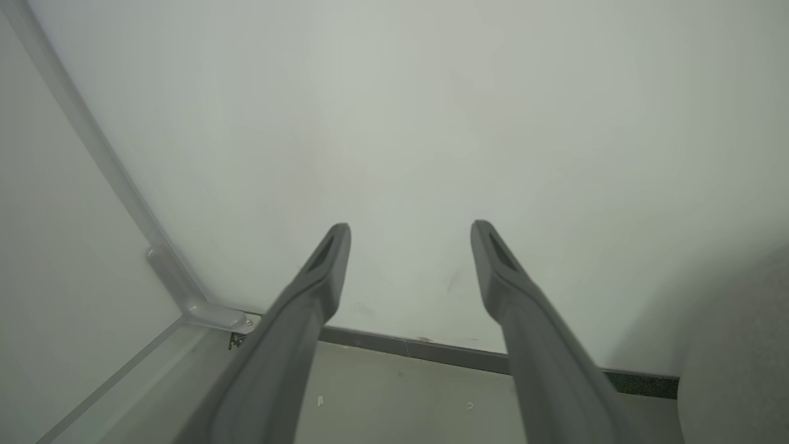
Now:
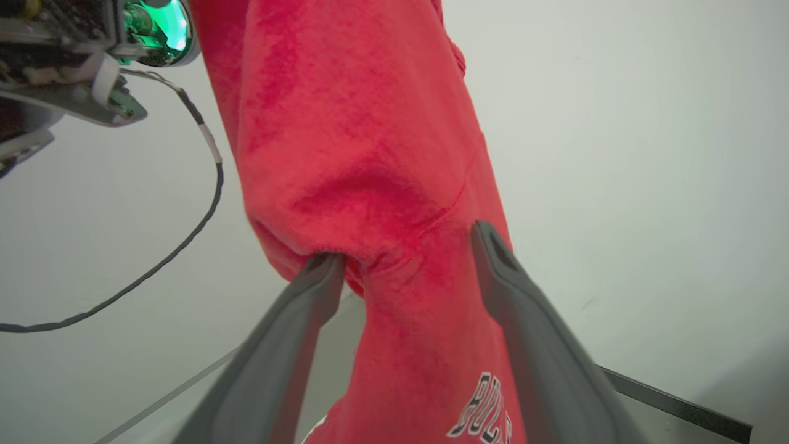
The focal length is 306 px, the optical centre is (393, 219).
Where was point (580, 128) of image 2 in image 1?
out of view
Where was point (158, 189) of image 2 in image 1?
out of view
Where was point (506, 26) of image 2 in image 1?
out of view
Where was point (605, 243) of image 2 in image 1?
[417, 169]
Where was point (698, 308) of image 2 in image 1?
[544, 223]
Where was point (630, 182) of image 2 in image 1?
[415, 68]
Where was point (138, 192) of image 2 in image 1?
out of view
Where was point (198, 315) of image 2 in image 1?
out of view
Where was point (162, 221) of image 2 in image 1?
out of view
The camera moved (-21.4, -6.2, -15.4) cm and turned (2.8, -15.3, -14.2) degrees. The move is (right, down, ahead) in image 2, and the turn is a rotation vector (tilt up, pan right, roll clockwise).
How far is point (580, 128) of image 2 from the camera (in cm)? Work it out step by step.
In image 1: out of view, so can't triangulate
Depth by eye ≈ 45.6 cm
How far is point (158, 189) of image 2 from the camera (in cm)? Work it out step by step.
In image 1: out of view, so can't triangulate
Depth by eye ≈ 53.3 cm
